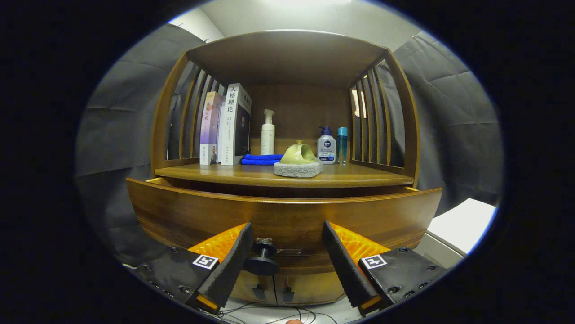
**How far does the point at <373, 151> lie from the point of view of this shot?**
approximately 15.5 in

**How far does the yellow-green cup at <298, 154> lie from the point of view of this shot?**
approximately 9.3 in

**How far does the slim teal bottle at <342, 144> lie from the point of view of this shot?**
approximately 18.4 in

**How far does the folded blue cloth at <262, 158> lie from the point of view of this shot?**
approximately 15.7 in

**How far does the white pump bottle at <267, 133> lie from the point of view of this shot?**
approximately 17.6 in

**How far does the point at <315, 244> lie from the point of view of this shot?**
approximately 5.7 in

